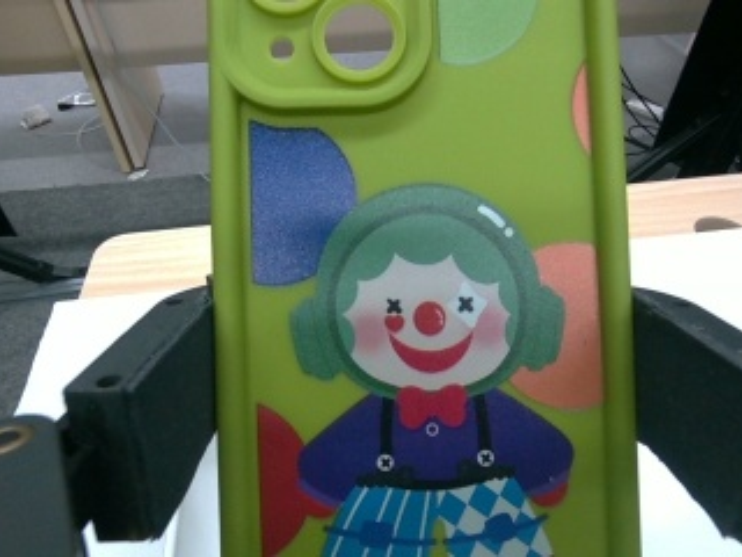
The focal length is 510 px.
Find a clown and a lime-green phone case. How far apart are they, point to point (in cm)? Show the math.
Clown: pixel (430, 314), depth ≈ 8.4 cm
Lime-green phone case: pixel (423, 284), depth ≈ 8.4 cm
Gap across the image ≈ 0.5 cm
Depth gap = 8.4 - 8.4 = 0.0 cm
Straight-line distance = √(gap across the image² + depth gap²) = √(0.5² + 0.0²) = 0.5 cm
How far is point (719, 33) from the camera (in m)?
1.141
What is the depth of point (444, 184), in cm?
8.4
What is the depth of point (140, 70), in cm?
179.4
